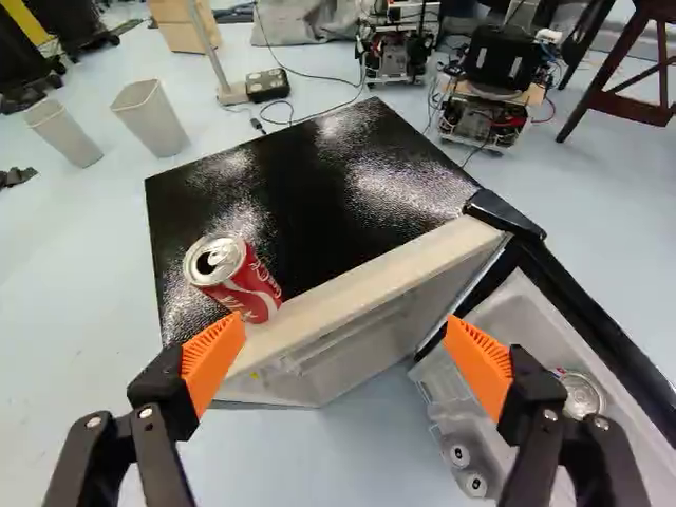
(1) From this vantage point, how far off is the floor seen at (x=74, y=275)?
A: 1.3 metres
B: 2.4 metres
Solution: A
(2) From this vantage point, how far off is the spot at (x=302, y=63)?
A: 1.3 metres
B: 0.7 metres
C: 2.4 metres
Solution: C
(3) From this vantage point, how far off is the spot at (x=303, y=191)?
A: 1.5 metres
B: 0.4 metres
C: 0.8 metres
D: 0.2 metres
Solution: B
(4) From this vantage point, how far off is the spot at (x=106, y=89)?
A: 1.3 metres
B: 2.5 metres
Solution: B
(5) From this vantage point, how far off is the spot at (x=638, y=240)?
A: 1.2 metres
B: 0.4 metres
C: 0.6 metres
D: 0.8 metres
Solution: A
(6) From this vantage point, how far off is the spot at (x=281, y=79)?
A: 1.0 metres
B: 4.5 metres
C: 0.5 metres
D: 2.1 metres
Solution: D
